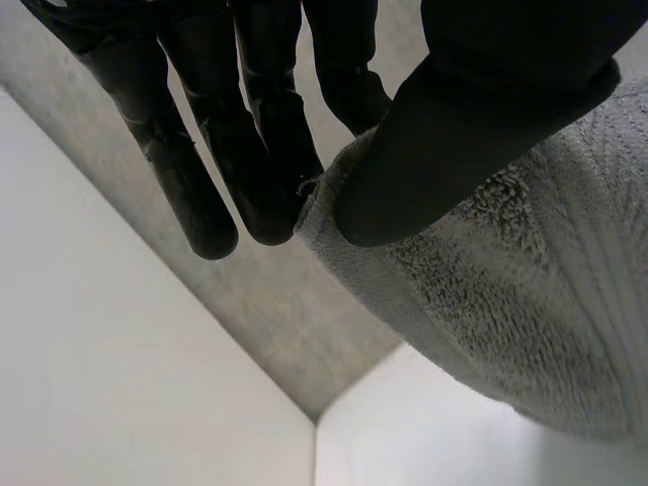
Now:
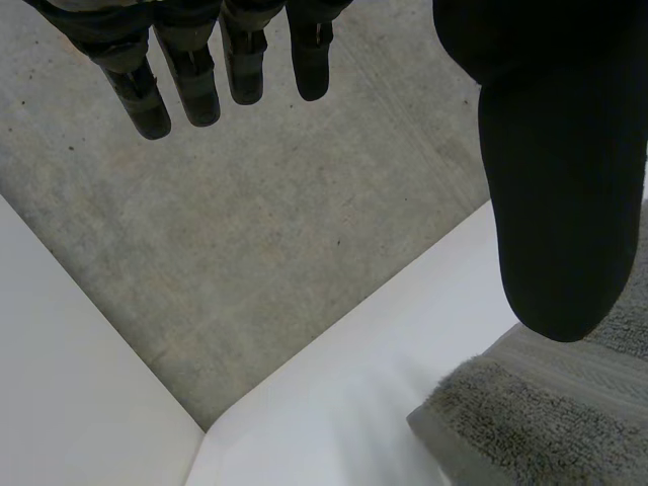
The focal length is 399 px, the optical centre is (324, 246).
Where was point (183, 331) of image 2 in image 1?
[289, 336]
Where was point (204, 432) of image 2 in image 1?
[314, 425]
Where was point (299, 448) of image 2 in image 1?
[432, 445]
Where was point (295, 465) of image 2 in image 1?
[434, 461]
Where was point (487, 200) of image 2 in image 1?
hidden
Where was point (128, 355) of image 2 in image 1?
[245, 360]
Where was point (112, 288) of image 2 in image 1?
[225, 300]
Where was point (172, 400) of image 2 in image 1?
[285, 397]
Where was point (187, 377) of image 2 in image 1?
[295, 376]
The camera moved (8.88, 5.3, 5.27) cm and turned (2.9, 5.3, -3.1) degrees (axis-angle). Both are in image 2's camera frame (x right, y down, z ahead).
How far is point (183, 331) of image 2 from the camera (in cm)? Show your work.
Match in image 1: (289, 336)
Lens distortion: small
Corrected for the turn = (289, 336) rotated by (-2.9, -5.3, 3.1) degrees = (245, 356)
Disparity in x = 245 - 183 = 62 px
Pixels from centre = 245 - 324 = -79 px
Depth = (focal length × move right - pixels from centre × move ahead) / disparity = (399 × 8.88 - (-79) × 5.27) / 62 = (3543.12 - (-416.33)) / 62 = 3959.45 / 62 = 63.9 cm
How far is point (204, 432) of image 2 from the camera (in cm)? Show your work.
Match in image 1: (314, 425)
Lens distortion: small
Corrected for the turn = (314, 425) rotated by (-2.9, -5.3, 3.1) degrees = (266, 450)
Disparity in x = 266 - 204 = 62 px
Pixels from centre = 266 - 324 = -58 px
Depth = (focal length × move right - pixels from centre × move ahead) / disparity = (399 × 8.88 - (-58) × 5.27) / 62 = (3543.12 - (-305.66)) / 62 = 3848.78 / 62 = 62.1 cm
